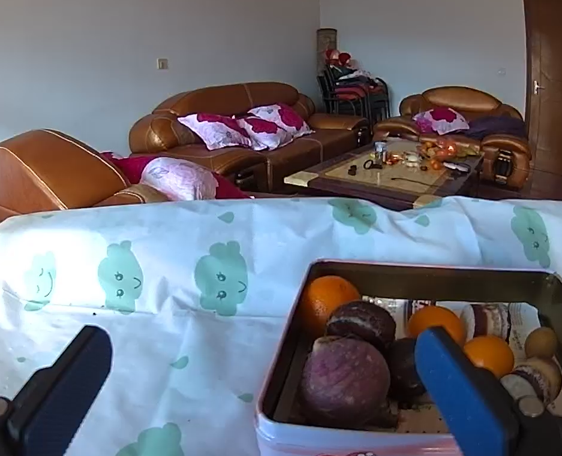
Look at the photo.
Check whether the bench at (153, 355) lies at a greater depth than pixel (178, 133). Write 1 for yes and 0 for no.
0
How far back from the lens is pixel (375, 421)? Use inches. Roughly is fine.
7 inches
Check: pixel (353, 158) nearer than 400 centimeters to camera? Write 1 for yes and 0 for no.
1
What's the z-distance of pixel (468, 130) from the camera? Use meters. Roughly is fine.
3.04 meters
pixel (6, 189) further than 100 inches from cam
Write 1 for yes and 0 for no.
0
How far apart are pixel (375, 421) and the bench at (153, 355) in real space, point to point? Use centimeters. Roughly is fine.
16 centimeters
